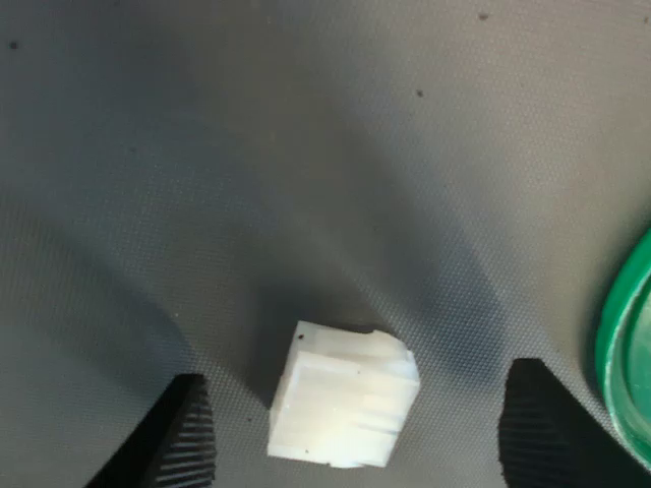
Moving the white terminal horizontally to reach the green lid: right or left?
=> right
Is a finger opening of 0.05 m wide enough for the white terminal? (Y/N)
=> Y
